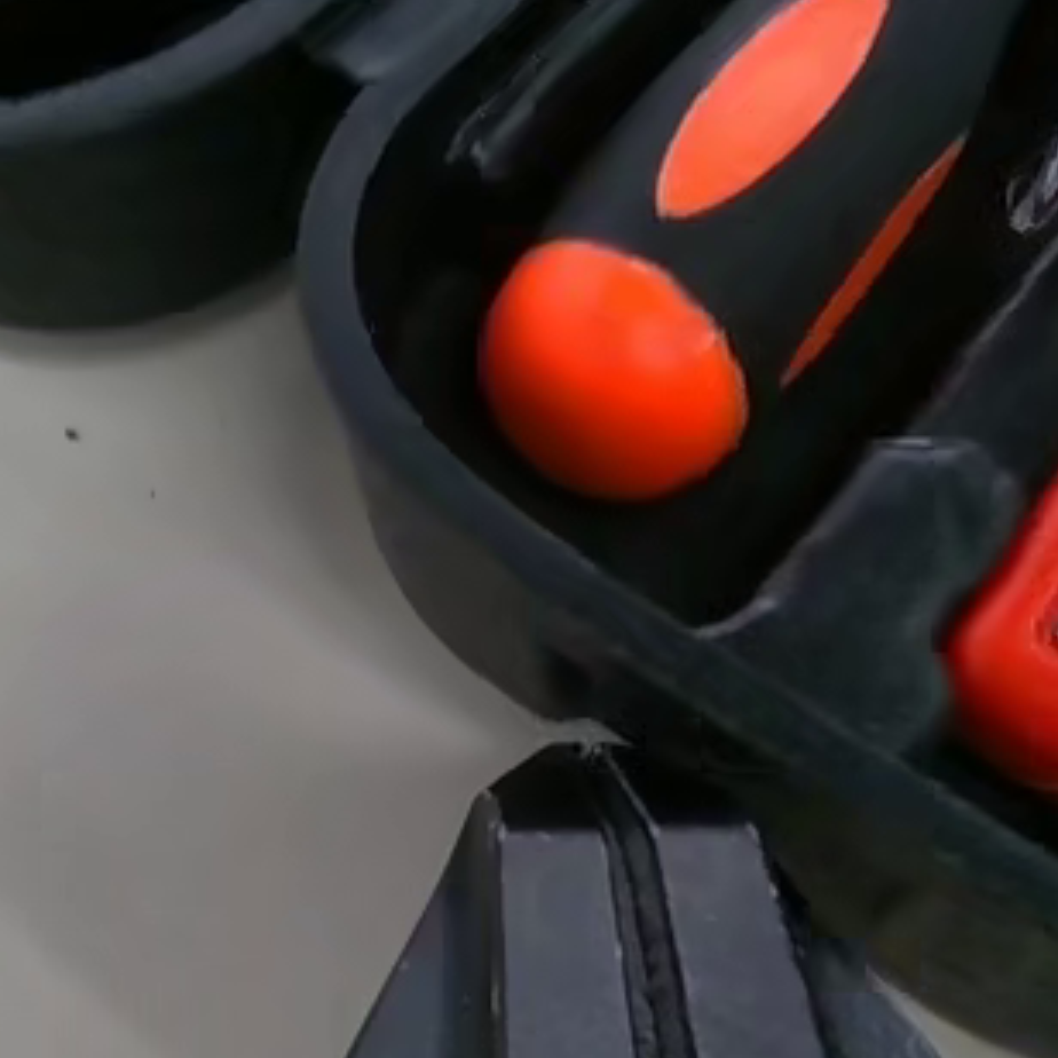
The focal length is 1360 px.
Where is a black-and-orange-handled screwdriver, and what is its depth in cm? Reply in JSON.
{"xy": [760, 187], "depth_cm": 10.5}
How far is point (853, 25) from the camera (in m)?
0.11
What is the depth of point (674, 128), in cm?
10.6
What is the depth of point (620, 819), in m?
0.09
